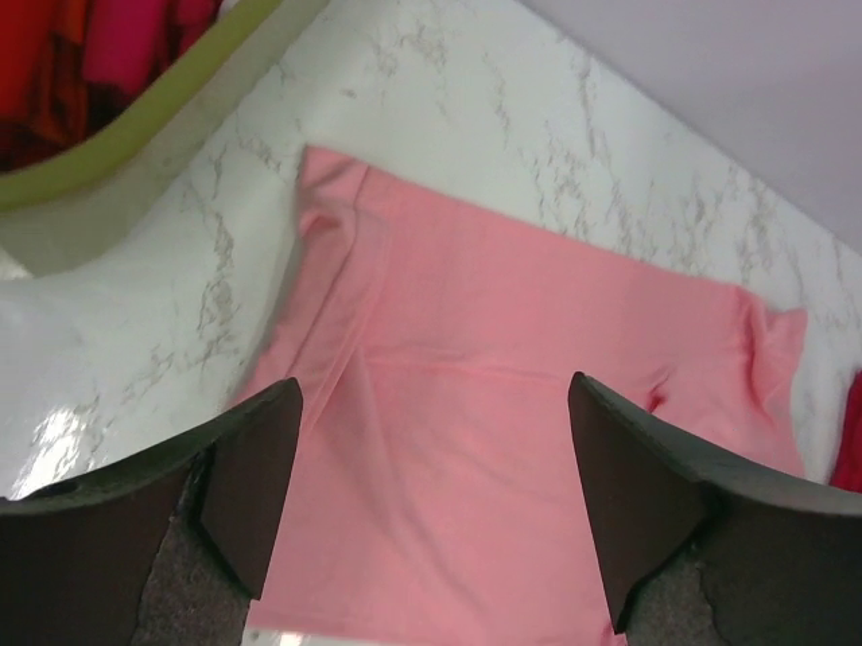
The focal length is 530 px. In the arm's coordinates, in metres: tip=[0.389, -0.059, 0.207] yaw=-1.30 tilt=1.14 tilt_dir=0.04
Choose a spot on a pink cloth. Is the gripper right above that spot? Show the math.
Pink cloth: at (441, 319)
Where the gripper would land: (290, 415)
Offset right in the picture ≈ 0.102 m
Offset up in the picture ≈ 0.069 m
Picture right, in the arm's axes = (cos(yaw), sin(yaw)) = (cos(-1.30), sin(-1.30)) = (0.267, -0.964)
Picture up, in the arm's axes = (-sin(yaw), cos(yaw)) = (0.964, 0.267)
Move = offset right × picture right + offset up × picture up = 0.102 × (0.267, -0.964) + 0.069 × (0.964, 0.267) = (0.094, -0.080) m
New position = tip + move = (0.389, -0.059) + (0.094, -0.080) = (0.483, -0.139) m
Distance to move = √(0.094² + (-0.080)²) = 0.123 m
Lined up (within 0.02 m)? 0.123 ≥ 0.02, so no
